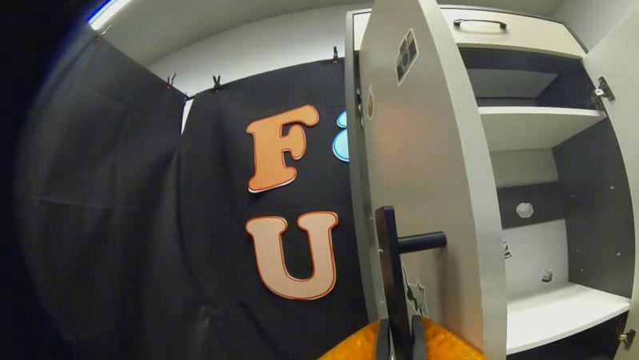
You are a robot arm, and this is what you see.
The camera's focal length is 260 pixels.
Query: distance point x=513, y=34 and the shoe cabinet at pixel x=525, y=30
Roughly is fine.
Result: 5 cm
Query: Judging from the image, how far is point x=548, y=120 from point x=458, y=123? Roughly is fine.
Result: 38 cm
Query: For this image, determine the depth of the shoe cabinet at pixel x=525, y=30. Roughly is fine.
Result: 32 cm
